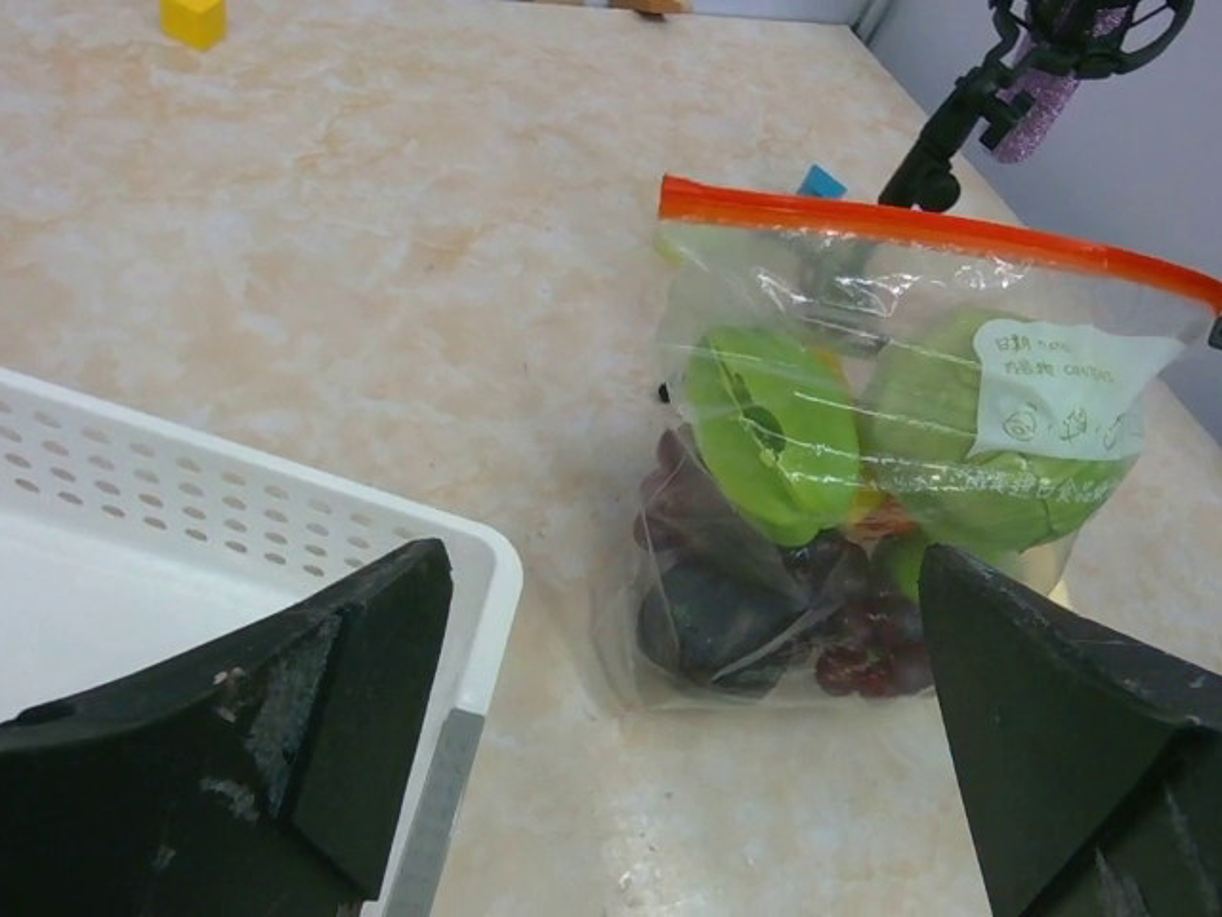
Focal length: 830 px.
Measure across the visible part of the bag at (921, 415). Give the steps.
True size ~ 19.1 cm
Edges: (879, 695), (952, 217)
Size in the image = sqrt((952 - 879)**2 + (695 - 217)**2) = 484 px
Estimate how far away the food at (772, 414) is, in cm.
28.7
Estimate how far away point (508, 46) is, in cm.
60.9
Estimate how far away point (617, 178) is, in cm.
56.8
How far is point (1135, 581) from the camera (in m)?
0.534
